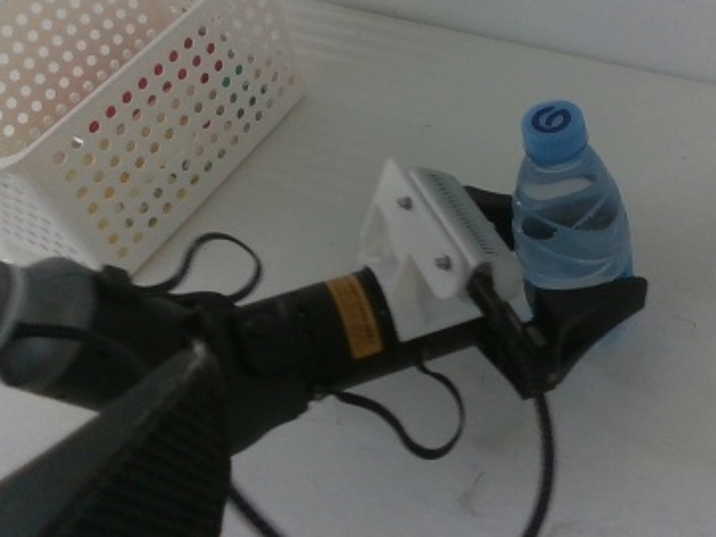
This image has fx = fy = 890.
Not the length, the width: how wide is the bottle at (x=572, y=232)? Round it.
5 cm
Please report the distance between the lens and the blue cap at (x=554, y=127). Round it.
44 cm
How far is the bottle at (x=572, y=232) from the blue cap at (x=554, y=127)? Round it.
6 cm
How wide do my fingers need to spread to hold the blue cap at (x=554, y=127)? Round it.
3 cm
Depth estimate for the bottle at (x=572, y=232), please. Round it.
46 cm
